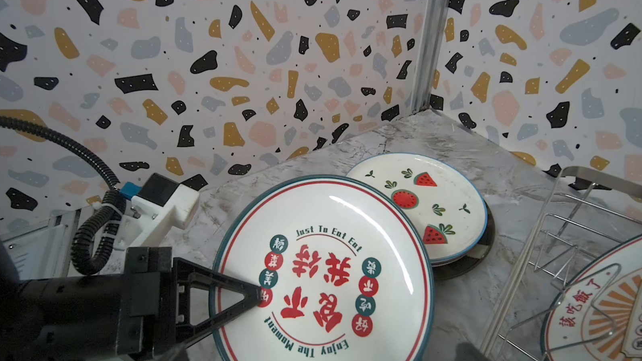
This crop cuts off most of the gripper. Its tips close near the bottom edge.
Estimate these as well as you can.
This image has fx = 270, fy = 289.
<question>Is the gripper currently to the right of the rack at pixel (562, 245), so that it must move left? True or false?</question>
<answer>false</answer>
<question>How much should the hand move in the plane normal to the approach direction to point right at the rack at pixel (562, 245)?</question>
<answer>right: 33.7 centimetres and down: 12.8 centimetres</answer>
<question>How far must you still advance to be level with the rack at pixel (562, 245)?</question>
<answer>about 24.4 centimetres</answer>
